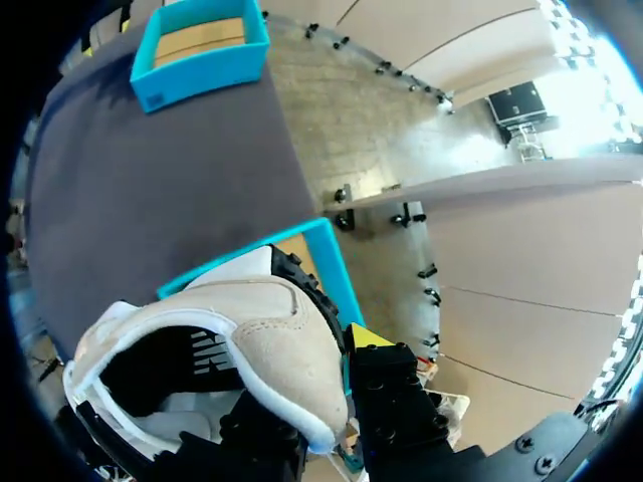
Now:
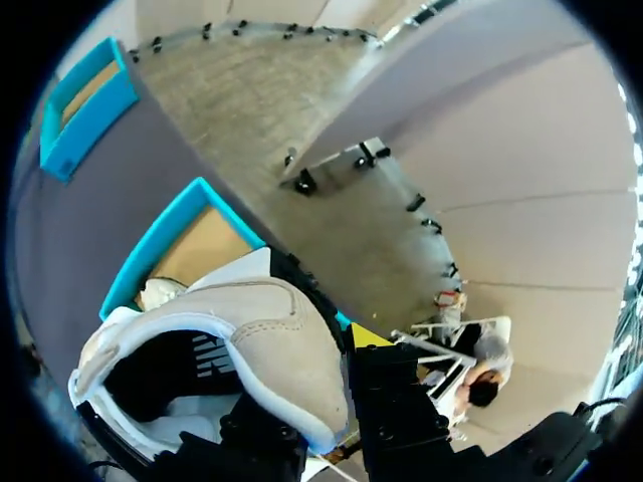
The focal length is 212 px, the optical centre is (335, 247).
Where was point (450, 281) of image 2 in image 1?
[428, 350]
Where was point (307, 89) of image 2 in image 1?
[380, 132]
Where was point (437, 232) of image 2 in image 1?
[435, 303]
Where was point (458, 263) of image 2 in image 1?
[442, 336]
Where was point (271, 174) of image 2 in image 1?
[319, 198]
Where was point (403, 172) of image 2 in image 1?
[428, 240]
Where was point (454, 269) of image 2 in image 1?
[436, 340]
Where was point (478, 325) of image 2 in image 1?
[440, 396]
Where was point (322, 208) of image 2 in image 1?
[350, 247]
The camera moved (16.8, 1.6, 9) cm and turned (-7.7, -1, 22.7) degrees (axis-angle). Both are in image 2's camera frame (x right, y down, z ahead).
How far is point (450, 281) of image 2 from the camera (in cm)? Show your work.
In image 1: (428, 350)
Lens distortion: too large to triangulate
Depth ≈ 197.0 cm
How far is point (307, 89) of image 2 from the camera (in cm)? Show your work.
In image 1: (380, 132)
Lens distortion: too large to triangulate
Depth ≈ 129.8 cm
